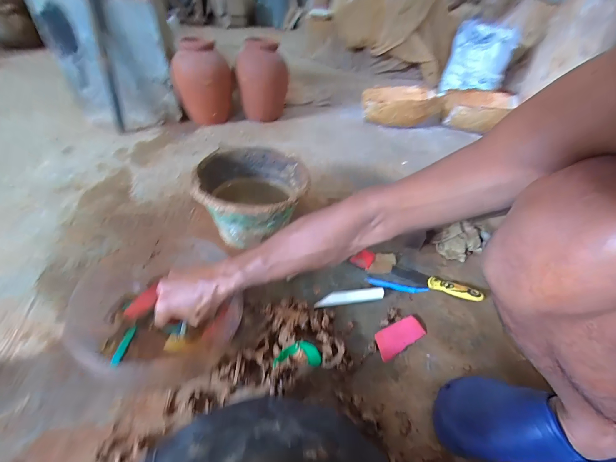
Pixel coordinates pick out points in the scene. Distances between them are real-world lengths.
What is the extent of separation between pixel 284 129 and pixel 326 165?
32.5 cm

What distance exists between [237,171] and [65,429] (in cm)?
55.8

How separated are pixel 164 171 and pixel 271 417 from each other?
0.910 metres

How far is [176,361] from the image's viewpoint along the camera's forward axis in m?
0.465

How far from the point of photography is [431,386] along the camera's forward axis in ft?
1.592

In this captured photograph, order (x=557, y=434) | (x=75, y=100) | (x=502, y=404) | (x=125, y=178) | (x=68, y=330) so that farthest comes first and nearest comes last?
(x=75, y=100), (x=125, y=178), (x=68, y=330), (x=502, y=404), (x=557, y=434)

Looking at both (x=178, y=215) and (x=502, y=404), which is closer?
(x=502, y=404)

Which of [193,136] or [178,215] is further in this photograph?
[193,136]

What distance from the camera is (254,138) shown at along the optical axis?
117.8 cm

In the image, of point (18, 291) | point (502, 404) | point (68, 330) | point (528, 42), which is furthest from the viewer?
point (528, 42)

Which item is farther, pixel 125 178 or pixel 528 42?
pixel 528 42

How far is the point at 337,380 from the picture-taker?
470mm

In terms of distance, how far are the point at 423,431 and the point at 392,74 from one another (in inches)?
83.75

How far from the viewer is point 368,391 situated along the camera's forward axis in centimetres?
46.9

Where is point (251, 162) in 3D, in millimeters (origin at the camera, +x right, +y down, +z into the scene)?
(-146, -176, 736)

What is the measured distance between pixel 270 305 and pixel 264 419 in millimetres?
232

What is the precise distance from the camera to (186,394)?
1.439ft

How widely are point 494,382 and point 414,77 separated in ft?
7.076

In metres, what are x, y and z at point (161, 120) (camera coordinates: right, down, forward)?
(-0.604, -0.455, 1.173)

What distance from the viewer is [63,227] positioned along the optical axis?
69.7 centimetres

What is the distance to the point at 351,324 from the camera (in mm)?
550

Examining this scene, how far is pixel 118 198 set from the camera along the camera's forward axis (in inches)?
31.94

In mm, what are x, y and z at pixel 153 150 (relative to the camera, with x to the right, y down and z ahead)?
(-527, -273, 967)
